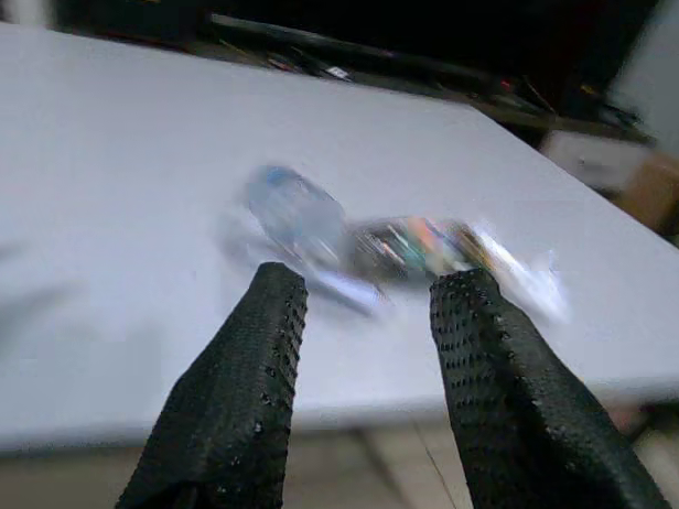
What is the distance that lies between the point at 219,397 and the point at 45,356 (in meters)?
0.207

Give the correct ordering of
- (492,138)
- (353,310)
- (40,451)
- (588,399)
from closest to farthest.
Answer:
(588,399) → (40,451) → (353,310) → (492,138)

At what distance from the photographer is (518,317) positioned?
0.077 meters

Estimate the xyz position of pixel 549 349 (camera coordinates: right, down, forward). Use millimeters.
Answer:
(33, 15, 71)

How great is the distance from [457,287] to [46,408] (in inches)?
7.80

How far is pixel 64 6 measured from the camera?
992 millimetres

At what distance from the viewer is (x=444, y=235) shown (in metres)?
0.350

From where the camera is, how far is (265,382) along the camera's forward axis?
0.064 meters

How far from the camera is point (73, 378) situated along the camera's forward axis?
8.40 inches

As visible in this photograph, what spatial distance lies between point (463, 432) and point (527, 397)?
0.022 meters

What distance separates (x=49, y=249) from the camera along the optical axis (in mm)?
283

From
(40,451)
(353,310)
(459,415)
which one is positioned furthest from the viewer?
(353,310)

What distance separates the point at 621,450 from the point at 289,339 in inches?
1.99

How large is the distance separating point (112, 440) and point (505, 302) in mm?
195

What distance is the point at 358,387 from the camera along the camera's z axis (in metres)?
0.249

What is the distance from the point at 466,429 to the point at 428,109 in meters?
0.852

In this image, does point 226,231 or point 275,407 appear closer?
point 275,407

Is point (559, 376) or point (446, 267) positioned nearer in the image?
point (559, 376)

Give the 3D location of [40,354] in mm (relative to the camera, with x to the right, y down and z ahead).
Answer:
(-148, 49, 220)

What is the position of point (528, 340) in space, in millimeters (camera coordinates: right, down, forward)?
(30, 14, 71)

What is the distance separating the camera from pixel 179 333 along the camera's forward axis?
0.250 m

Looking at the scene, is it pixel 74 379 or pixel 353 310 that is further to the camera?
pixel 353 310

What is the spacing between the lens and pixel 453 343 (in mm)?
90
